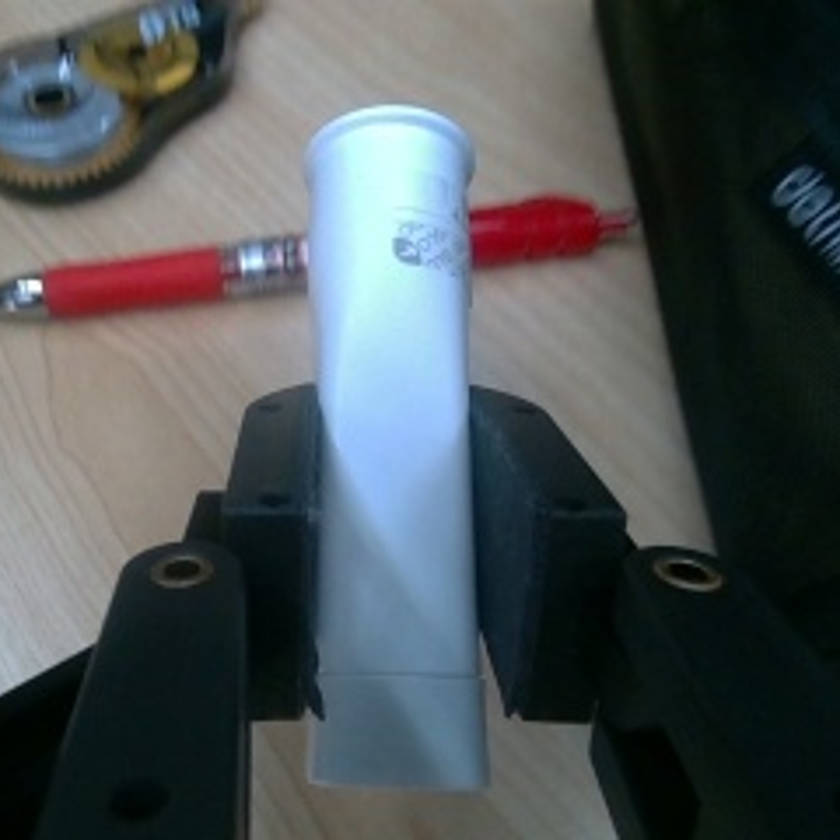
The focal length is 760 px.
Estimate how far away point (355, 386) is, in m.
0.099
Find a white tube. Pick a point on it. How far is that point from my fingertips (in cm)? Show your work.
Where the fingertips would meet: pixel (374, 463), depth ≈ 11.2 cm
White tube: pixel (390, 351), depth ≈ 10.0 cm
Ahead = object depth - fingertip depth = 10.0 - 11.2 = -1.2 cm
Right of the fingertips ≈ 0.1 cm
Down from the fingertips ≈ -1.5 cm
Straight-line distance = sqrt(ahead^2 + right^2 + down^2) = sqrt((-1.2)^2 + 0.1^2 + (-1.5)^2) = 1.9 cm
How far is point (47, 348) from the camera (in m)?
0.166
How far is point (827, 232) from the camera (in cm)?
9.6
